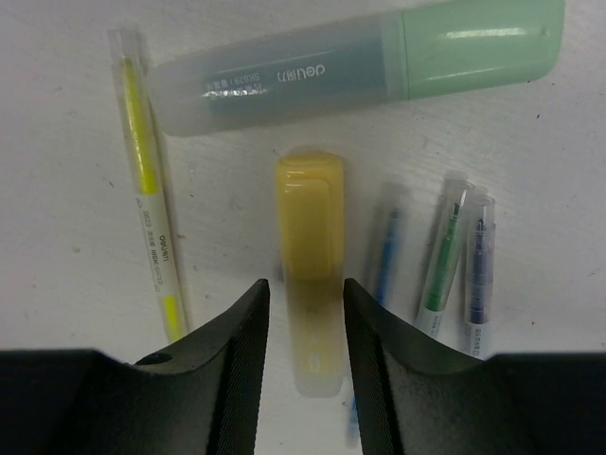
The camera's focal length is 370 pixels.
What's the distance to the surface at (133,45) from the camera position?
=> 4.6 inches
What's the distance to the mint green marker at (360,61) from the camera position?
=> 4.0 inches
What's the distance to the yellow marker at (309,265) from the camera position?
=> 5.3 inches
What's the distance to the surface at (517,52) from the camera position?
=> 3.8 inches
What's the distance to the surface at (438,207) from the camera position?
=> 5.4 inches
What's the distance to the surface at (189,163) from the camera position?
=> 5.4 inches
